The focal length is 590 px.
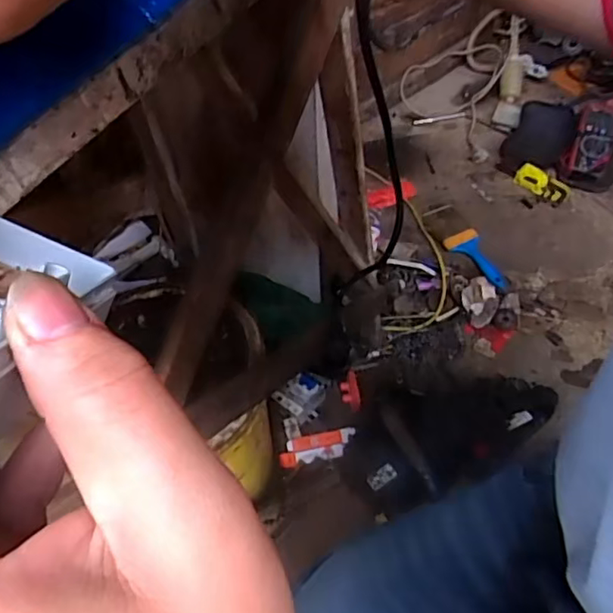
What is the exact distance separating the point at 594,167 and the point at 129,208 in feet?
3.104

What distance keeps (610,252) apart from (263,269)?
2.207 feet

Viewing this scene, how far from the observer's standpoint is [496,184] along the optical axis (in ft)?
4.162

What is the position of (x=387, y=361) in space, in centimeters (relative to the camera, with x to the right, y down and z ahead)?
(15.0, 10.2, 109.0)

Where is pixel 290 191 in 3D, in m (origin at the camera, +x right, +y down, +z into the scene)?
(-0.022, -0.159, 0.806)

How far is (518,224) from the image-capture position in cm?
119.1

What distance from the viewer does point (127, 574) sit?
0.369 feet

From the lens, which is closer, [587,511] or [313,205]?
[587,511]

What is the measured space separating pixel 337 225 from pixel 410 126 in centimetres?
65.9

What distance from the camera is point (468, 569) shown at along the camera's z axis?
551mm

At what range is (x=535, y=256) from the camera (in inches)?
44.81

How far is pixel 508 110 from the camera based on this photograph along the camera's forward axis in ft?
4.661

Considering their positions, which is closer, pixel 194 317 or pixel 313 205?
pixel 194 317

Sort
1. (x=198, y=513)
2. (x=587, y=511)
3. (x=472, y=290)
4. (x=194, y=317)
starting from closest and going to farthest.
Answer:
(x=198, y=513), (x=587, y=511), (x=194, y=317), (x=472, y=290)

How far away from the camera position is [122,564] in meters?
0.113

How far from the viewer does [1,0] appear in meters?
0.112

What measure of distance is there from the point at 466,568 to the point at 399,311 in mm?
616

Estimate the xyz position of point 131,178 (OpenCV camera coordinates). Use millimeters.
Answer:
(-299, -219, 1003)

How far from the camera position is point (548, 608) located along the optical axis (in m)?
0.497

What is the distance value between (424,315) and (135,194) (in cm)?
57.6

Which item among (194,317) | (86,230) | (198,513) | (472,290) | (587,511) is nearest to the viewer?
(198,513)

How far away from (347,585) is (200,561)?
0.581 metres

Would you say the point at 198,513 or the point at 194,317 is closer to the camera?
the point at 198,513
